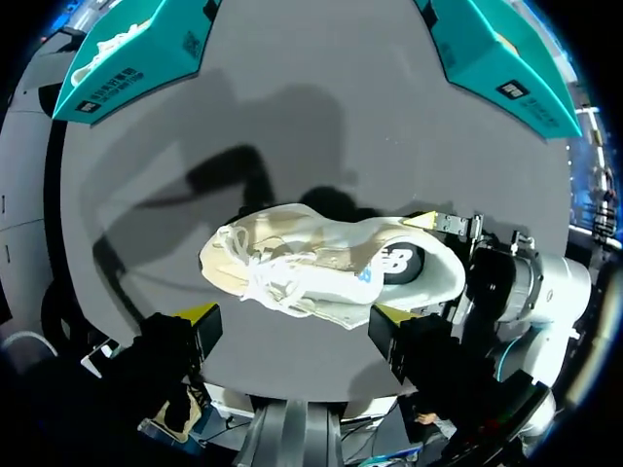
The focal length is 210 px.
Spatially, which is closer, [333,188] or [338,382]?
[333,188]

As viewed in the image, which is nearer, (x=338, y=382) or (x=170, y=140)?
(x=170, y=140)

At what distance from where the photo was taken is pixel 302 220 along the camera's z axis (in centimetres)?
21.0

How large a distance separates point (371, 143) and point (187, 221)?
276 mm

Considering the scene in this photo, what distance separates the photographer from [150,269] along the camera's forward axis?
11.43 inches

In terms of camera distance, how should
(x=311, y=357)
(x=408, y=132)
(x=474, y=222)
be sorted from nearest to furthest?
(x=474, y=222) < (x=408, y=132) < (x=311, y=357)

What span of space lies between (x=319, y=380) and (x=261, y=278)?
0.275 meters

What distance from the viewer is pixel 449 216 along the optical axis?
191mm

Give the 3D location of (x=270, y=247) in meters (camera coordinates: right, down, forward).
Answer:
(-0.032, 0.014, 0.191)

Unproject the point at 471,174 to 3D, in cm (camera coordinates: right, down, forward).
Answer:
(25.3, -8.8, 22.7)

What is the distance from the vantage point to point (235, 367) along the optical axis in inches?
12.48

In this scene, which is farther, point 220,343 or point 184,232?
point 220,343

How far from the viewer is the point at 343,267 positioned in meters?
0.162

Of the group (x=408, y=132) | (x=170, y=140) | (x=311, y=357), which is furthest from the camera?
(x=311, y=357)

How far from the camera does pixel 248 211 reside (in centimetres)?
25.9

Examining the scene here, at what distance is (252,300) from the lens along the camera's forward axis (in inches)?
11.19

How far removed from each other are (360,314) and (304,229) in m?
0.095

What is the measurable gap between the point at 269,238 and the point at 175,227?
0.591 feet

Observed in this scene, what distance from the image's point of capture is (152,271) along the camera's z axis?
29.1 centimetres

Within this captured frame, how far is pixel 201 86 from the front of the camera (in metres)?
0.226

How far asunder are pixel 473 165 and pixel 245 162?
1.100ft

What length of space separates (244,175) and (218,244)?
0.097m

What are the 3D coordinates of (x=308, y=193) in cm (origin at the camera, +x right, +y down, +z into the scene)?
(0.4, -4.9, 25.1)
